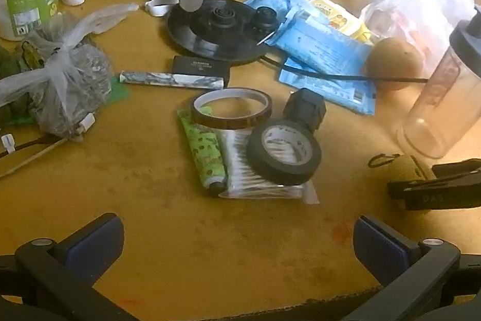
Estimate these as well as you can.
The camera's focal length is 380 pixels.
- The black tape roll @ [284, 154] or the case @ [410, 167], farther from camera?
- I think the case.
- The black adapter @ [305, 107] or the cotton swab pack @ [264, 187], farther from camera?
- I think the black adapter.
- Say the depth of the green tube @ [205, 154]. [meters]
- Depth: 0.295 meters.
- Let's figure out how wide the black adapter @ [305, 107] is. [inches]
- Close to 1.4 inches.
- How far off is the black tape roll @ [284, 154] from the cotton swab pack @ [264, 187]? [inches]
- Straight line: 1.4 inches.
